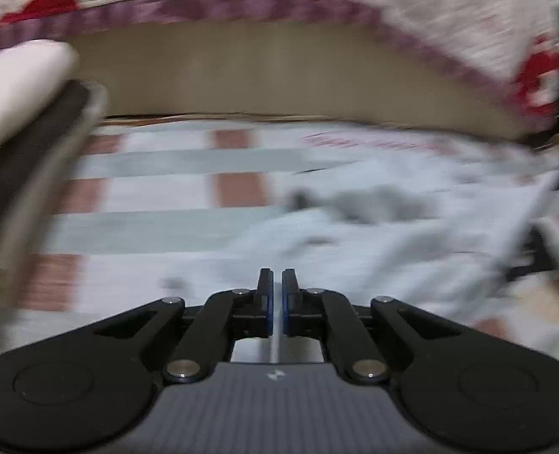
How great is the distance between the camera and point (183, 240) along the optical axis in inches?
12.26

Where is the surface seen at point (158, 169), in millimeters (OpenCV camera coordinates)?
(-161, -75, 396)

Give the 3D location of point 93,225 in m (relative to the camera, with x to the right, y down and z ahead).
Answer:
(-0.203, 0.001, 0.306)

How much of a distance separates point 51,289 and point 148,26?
422 millimetres

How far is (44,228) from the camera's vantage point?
288mm

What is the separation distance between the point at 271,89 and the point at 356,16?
200 millimetres

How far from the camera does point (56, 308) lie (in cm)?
22.5

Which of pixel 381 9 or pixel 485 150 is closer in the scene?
pixel 381 9

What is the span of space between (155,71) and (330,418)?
55.7 cm

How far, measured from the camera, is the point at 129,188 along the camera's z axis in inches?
14.13

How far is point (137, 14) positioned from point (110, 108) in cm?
18.7

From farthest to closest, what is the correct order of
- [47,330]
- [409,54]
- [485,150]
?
1. [485,150]
2. [409,54]
3. [47,330]

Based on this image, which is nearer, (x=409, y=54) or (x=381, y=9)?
(x=381, y=9)

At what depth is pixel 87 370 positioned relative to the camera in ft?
0.182

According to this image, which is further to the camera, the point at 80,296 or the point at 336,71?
the point at 336,71

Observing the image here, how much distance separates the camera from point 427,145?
566 millimetres

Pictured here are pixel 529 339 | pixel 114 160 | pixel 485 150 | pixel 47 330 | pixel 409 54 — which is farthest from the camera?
pixel 485 150

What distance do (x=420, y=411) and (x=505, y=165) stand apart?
2.413 ft

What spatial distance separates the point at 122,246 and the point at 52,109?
0.191 metres

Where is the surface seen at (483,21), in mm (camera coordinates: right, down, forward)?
(434, -418, 457)

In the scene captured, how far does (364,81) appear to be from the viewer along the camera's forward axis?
0.547 metres

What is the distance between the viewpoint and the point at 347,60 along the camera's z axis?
513 mm

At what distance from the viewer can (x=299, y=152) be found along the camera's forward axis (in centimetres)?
46.9
